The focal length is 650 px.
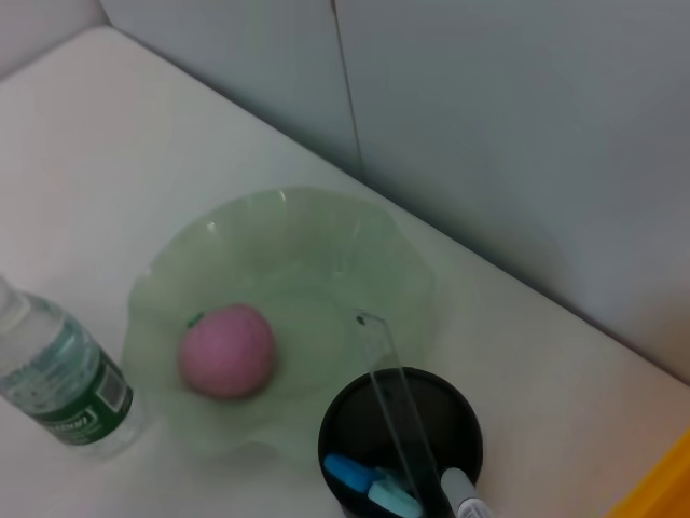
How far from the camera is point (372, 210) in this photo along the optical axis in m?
0.49

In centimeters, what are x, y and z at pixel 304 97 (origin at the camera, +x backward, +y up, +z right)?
(-58.0, 14.5, -4.2)

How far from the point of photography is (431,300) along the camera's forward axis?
1.501 feet

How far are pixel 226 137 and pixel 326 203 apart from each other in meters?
0.19

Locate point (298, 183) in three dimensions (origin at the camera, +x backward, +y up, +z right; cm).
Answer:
(-59.1, 7.0, -4.9)

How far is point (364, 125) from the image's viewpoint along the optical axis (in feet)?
1.76

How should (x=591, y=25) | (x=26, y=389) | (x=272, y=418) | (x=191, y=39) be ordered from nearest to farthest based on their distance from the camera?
1. (x=591, y=25)
2. (x=26, y=389)
3. (x=272, y=418)
4. (x=191, y=39)

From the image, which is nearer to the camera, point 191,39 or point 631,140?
point 631,140

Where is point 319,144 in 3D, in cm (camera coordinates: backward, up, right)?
(-61.9, 11.1, -3.1)

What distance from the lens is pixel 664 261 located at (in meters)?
0.39

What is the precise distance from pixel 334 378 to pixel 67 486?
0.19 metres

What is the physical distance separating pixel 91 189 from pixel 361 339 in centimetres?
32.5

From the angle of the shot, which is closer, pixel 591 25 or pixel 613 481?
pixel 591 25

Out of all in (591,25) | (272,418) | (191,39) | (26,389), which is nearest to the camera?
(591,25)

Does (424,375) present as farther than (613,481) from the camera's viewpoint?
No

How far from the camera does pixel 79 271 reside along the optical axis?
564 mm

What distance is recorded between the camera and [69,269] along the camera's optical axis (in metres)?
0.57

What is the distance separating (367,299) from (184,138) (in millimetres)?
280

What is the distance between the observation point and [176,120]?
67.2cm

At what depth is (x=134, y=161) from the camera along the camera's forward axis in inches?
25.27

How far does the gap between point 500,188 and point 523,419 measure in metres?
0.16

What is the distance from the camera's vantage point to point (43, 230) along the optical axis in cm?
60.0

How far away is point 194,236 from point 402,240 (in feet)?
0.54
